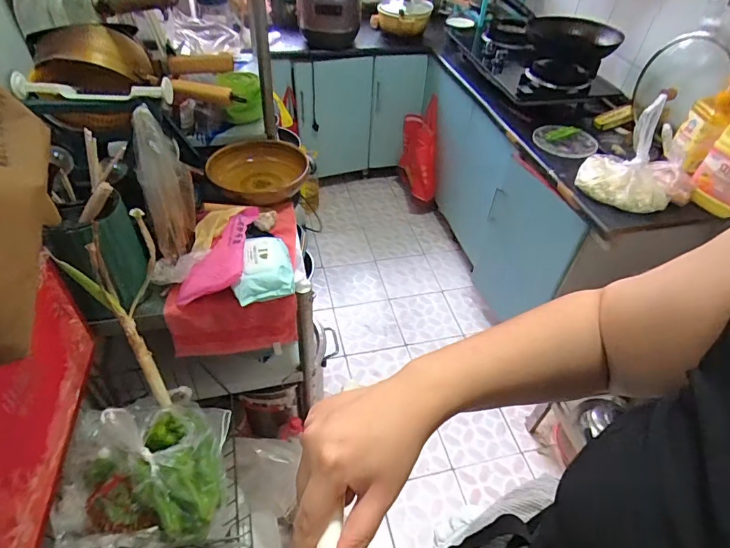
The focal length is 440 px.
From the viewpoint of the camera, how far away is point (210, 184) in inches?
40.81

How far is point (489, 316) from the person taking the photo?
193.0 cm

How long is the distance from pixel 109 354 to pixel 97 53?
58.8 centimetres

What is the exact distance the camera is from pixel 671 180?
1226 millimetres

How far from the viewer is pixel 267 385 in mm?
1076

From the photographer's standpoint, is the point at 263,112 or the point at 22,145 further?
the point at 263,112

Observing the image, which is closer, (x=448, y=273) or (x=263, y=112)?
(x=263, y=112)

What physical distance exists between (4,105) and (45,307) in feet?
1.223

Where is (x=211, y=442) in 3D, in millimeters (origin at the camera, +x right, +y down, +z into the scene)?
(-286, 314, 819)

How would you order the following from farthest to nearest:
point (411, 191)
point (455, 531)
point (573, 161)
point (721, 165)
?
point (411, 191) > point (573, 161) > point (721, 165) > point (455, 531)

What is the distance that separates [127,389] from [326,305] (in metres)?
0.974

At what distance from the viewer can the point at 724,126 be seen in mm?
1228

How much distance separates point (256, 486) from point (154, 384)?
0.312m

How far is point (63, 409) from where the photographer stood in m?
0.677

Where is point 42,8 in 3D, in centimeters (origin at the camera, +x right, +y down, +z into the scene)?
(-53.3, -43.8, 72.9)

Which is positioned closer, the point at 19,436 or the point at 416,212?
the point at 19,436

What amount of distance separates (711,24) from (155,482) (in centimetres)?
173.1

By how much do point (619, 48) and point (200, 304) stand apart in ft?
5.287

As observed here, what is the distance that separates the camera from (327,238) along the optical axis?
2143 mm

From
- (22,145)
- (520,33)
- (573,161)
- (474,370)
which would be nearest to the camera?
(474,370)

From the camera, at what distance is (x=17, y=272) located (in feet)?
1.047

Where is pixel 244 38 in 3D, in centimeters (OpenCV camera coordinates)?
(-51.1, -99.4, 186.4)

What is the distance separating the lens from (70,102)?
722 mm
